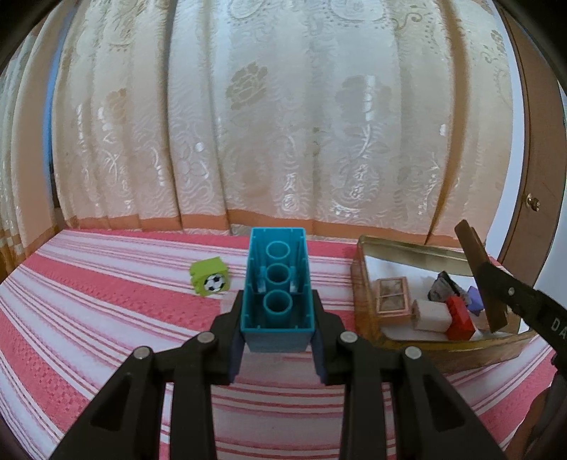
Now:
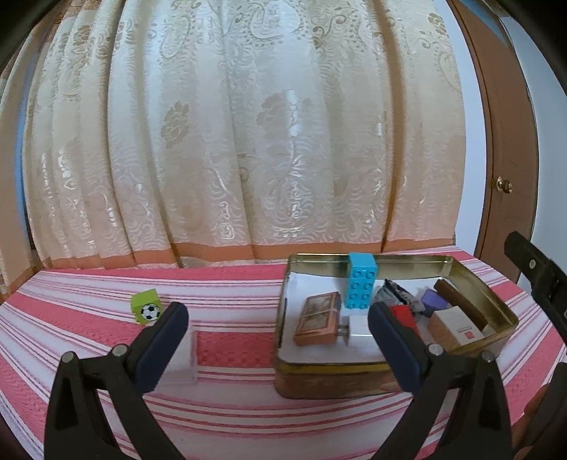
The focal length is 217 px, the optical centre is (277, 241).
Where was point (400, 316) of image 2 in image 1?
[458, 306]
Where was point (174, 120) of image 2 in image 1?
[246, 81]
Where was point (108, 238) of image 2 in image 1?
[153, 198]
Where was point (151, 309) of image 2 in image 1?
[216, 279]
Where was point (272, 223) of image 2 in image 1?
[337, 202]
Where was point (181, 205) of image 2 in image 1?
[245, 170]
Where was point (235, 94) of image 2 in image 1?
[314, 67]
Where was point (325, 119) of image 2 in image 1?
[400, 110]
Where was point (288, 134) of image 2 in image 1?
[366, 118]
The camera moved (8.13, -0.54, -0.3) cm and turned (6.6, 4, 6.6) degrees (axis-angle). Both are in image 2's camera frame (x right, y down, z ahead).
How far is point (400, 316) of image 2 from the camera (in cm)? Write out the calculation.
Match in image 1: (458, 306)
Lens distortion: too large to triangulate
Depth: about 19.0 cm
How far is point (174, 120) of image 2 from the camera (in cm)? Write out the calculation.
Match in image 1: (246, 81)
Lens distortion: too large to triangulate
Depth: about 30.1 cm
